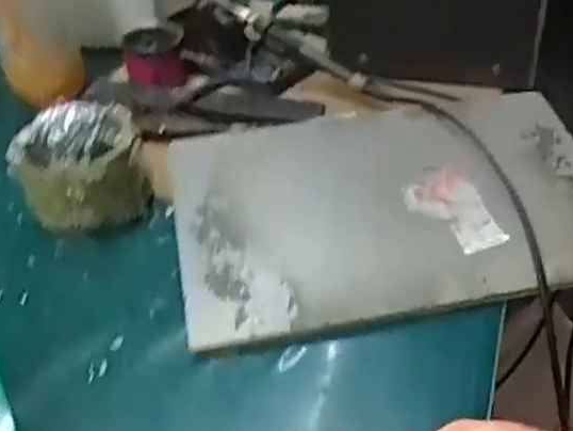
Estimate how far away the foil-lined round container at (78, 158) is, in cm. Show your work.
Edge pixels: (8, 173), (146, 174)
Actual span: about 10.0 cm
Span in pixels = sqrt((146 - 8)^2 + (174 - 173)^2) = 138 px
Focal length: about 750 px
Depth = focal length * actual span / span in pixels = 750 * 10.0 / 138 = 54.3 cm
